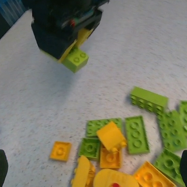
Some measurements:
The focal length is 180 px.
A straight line from the green brick at column 76, row 58 to point column 39, row 27 would be 0.07 m long.
A straight line from point column 161, row 164 to point column 178, row 61 would be 0.22 m long.
A straight line from point column 69, row 53 to point column 87, row 148 would be 0.16 m long.
A straight line from point column 84, row 32 to point column 15, row 147 would be 0.26 m long.
Measured from the camera, the green brick at column 76, row 58 is 0.28 m away.
